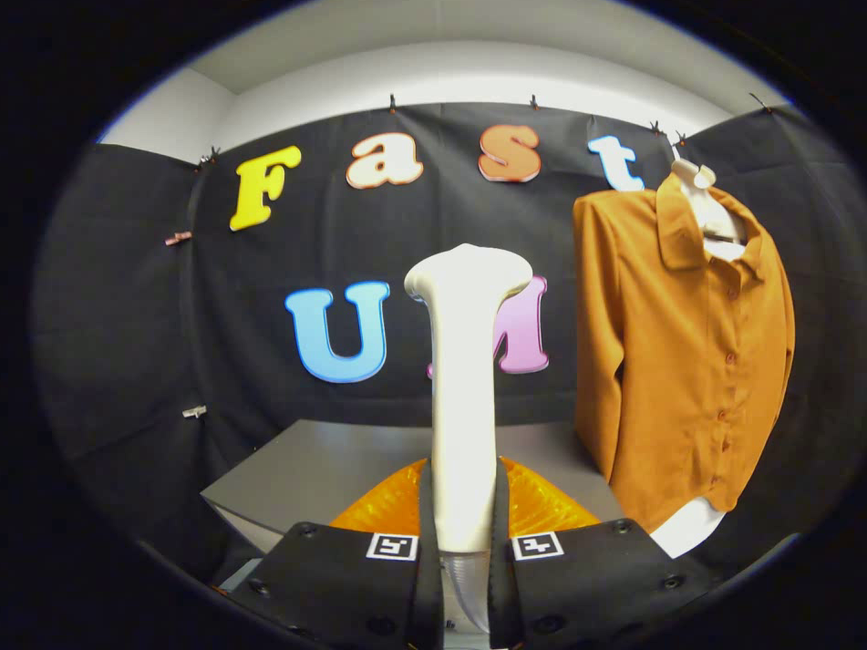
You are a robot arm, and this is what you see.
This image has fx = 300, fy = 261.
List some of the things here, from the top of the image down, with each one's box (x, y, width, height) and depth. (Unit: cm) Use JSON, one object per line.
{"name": "yellow letter F", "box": [230, 145, 71, 87], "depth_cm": 66.8}
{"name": "orange button-up shirt", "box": [573, 173, 222, 359], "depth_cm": 30.1}
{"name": "blue letter U", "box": [284, 281, 106, 102], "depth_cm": 76.8}

